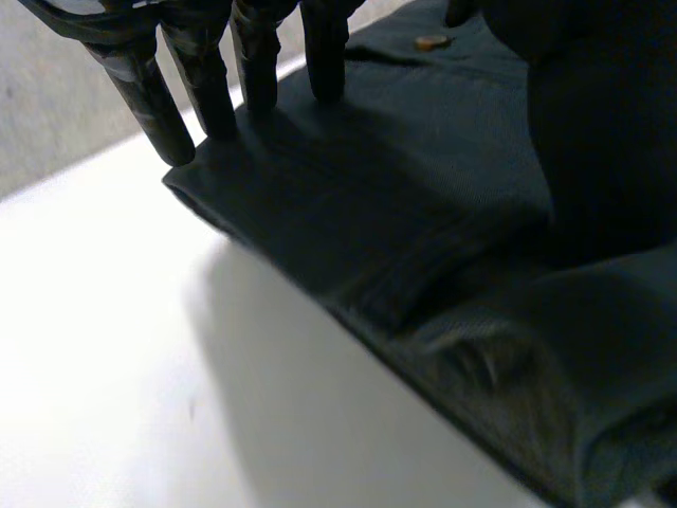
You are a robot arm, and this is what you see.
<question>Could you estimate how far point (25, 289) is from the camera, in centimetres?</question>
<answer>It's roughly 33.0 centimetres from the lens.</answer>
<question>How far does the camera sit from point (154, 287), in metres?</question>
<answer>Looks like 0.299 metres.</answer>
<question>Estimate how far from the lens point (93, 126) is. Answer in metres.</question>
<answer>0.534 metres.</answer>
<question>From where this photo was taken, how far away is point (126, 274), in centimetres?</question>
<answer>Close to 31.6 centimetres.</answer>
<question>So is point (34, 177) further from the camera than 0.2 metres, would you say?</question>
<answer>Yep</answer>
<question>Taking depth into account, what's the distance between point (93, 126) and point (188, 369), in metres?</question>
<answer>Looks like 0.443 metres.</answer>
